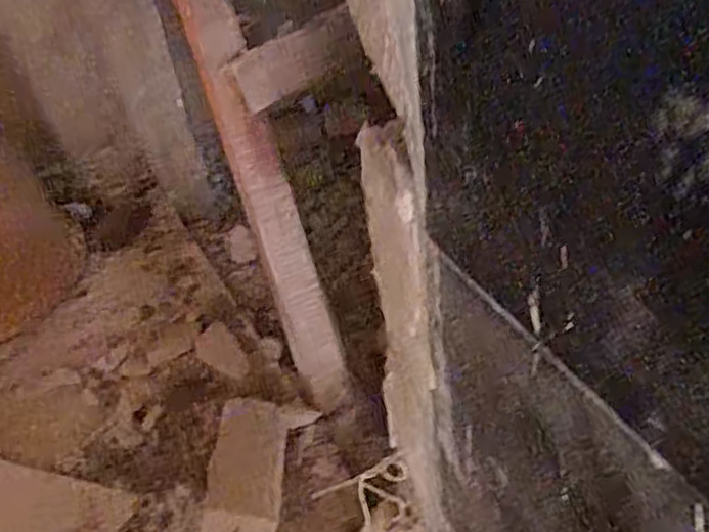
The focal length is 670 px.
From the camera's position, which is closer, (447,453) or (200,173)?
(447,453)

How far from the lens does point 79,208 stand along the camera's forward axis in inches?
48.52

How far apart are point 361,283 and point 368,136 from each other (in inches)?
18.42

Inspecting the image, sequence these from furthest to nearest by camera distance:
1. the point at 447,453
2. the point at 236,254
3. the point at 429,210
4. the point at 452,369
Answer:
the point at 236,254 > the point at 447,453 > the point at 452,369 > the point at 429,210

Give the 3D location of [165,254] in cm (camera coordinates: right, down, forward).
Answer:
(-32.3, -2.0, 113.5)

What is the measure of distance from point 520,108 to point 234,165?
0.546 metres

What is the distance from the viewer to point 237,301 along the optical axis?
1105mm

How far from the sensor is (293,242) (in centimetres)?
86.3

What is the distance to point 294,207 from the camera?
32.98 inches

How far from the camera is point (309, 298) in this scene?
2.930 ft

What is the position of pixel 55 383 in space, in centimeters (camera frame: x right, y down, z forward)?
(-42.4, 16.6, 94.0)

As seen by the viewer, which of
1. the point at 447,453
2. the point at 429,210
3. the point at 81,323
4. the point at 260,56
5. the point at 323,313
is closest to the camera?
the point at 429,210

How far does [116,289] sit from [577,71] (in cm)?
93.7

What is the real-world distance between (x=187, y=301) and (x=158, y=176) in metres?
0.313

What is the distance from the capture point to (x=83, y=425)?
2.885 ft

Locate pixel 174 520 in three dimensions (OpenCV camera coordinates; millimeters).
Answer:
(-202, 285, 748)

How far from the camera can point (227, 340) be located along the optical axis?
0.949 m

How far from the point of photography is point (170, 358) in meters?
0.937

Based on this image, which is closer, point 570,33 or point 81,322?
point 570,33

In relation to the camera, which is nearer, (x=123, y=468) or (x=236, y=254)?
(x=123, y=468)

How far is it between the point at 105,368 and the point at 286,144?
0.418 metres

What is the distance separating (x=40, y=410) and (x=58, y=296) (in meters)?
0.237

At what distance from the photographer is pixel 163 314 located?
104.7cm
